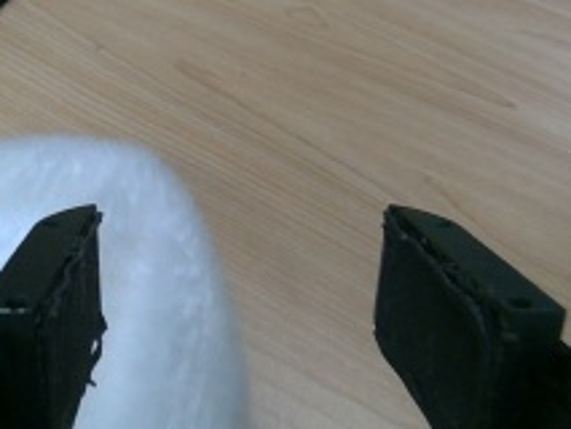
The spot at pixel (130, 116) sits 0.237 m from the camera.
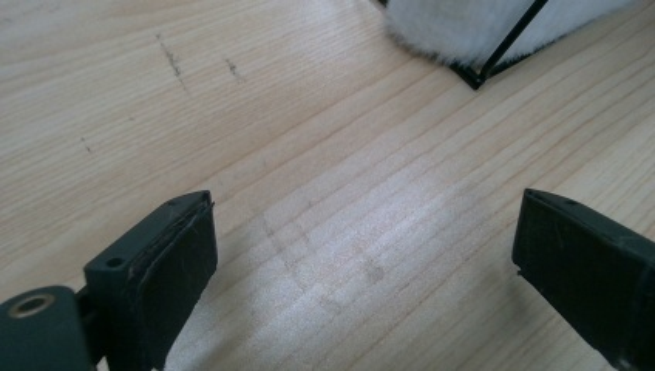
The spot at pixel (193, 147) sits 0.128 m from the camera.
